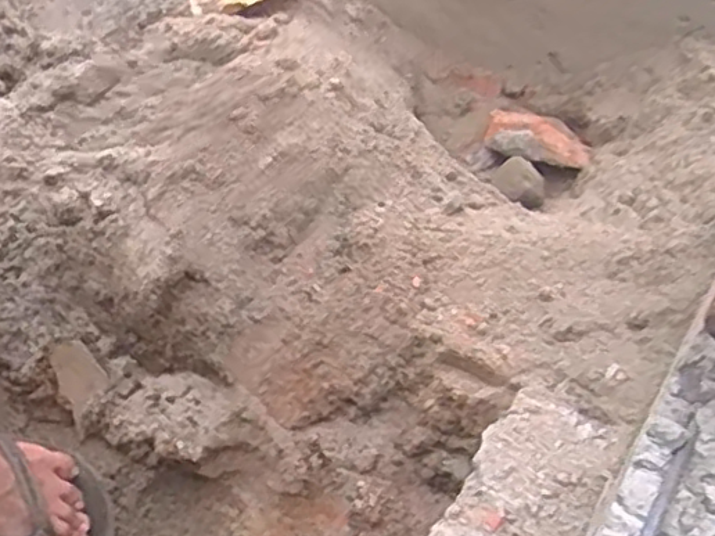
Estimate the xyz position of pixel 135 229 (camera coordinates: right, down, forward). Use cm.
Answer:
(-21.3, -3.7, 79.0)

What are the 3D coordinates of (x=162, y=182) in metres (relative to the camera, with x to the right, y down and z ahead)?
(-0.185, -0.082, 0.786)

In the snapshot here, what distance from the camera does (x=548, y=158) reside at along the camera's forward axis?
0.960 meters

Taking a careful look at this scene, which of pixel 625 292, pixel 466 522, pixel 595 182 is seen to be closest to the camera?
pixel 466 522

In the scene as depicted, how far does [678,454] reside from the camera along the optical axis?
1.728ft

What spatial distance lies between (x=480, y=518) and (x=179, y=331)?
1.131 ft

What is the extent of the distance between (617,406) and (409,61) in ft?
1.844

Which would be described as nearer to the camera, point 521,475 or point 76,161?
point 521,475

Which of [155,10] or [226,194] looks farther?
[155,10]

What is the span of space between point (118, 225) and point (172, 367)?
0.494 feet

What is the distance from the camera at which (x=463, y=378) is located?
721mm

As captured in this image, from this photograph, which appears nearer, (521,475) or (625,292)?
(521,475)

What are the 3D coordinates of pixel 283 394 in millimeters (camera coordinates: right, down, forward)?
(-69, 118, 778)

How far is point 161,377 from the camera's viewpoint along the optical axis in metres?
0.818

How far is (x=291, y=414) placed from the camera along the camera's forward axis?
30.67 inches

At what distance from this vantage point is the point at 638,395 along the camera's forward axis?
62.1cm

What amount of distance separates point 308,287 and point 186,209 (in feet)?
0.437

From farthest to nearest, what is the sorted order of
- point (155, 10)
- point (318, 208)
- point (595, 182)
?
point (155, 10) → point (595, 182) → point (318, 208)

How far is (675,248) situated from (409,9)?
1.609ft

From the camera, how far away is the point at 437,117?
1.055 meters

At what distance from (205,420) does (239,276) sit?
14.1 cm

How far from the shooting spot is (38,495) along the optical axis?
761 mm

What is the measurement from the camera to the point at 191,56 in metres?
0.874
